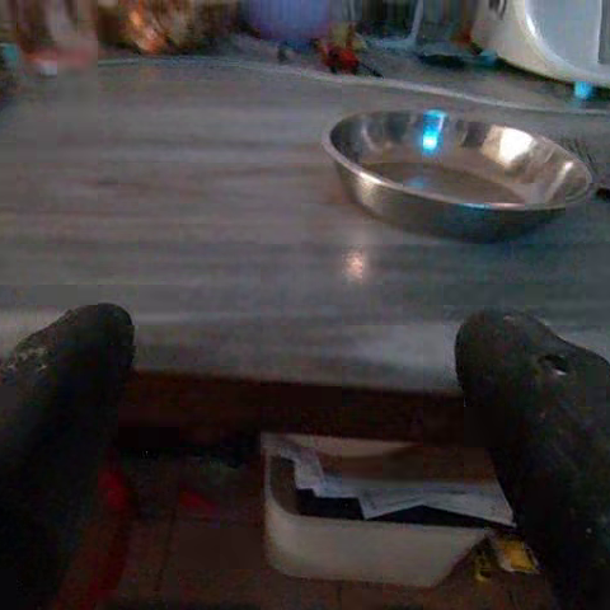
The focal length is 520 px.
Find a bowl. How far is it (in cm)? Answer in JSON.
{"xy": [459, 172], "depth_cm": 29.4}
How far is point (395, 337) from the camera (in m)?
0.188
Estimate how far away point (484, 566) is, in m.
0.793
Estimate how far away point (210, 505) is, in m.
0.870
